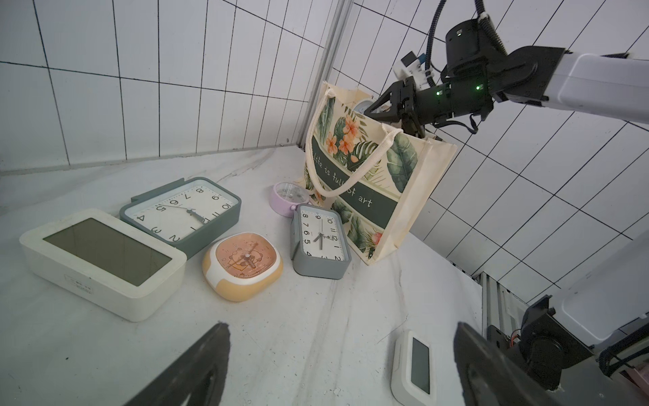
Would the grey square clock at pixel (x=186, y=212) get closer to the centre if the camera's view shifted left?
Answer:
yes
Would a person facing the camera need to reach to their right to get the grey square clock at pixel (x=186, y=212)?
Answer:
yes
